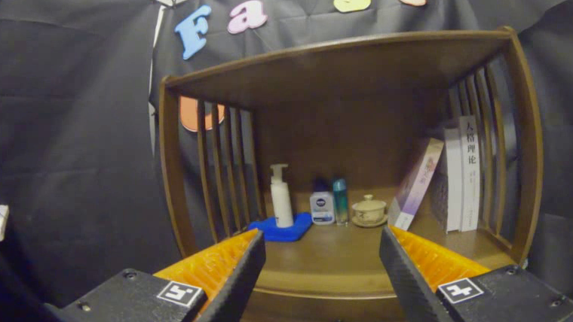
By my estimate, the blue cloth at 283,234 is 53 centimetres from the camera.
Between the white pump bottle at 281,196 and the dark wooden cabinet at 527,146, the one that comes first in depth is the dark wooden cabinet.
As the crow flies, the brown countertop at 323,251 to the white pump bottle at 281,196 is 19 centimetres.
The actual distance between the dark wooden cabinet at 527,146 and the blue cloth at 283,234 is close to 50 centimetres.
